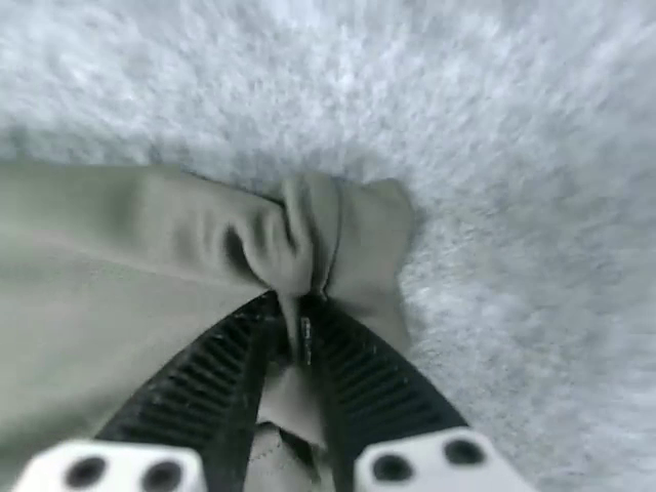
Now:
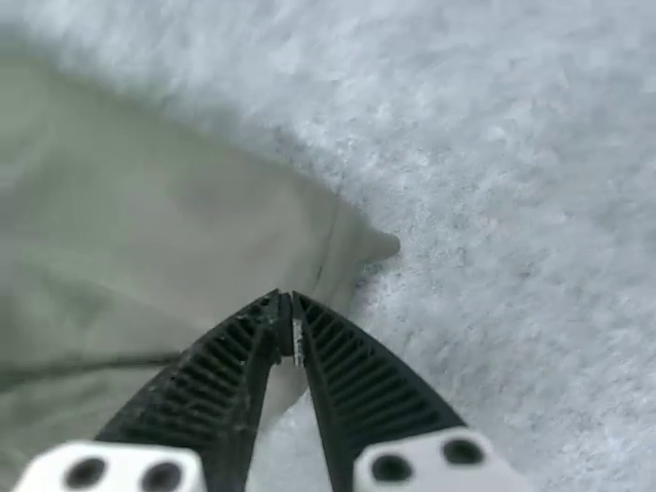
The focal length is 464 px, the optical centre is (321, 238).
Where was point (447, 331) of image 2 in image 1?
[544, 291]
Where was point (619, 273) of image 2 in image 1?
out of view
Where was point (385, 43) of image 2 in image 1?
out of view
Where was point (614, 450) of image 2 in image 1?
out of view
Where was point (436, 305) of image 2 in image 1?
[524, 258]
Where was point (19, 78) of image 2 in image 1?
out of view
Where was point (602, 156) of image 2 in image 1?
out of view
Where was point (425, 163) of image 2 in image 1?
[491, 31]
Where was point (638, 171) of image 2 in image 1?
out of view
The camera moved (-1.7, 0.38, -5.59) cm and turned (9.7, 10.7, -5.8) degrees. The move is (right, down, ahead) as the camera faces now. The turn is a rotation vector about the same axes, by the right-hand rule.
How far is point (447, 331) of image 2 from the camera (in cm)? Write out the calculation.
In image 1: (544, 291)
Lens distortion: small
Corrected for the turn = (544, 291) rotated by (-9.7, -10.7, 5.8) degrees = (441, 384)
Parallax in y = 384 − 331 = 53 px
Pixels from centre = 384 − 238 = 146 px
Depth = (focal length × move down − pixels from centre × move ahead) / parallax = (464 × 0.38 − 146 × (-5.59)) / 53 = (176.32 − (-816.14)) / 53 = 992.46 / 53 = 18.7 cm
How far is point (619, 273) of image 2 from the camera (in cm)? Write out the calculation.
In image 1: out of view, so can't triangulate
Depth ≈ 17.8 cm
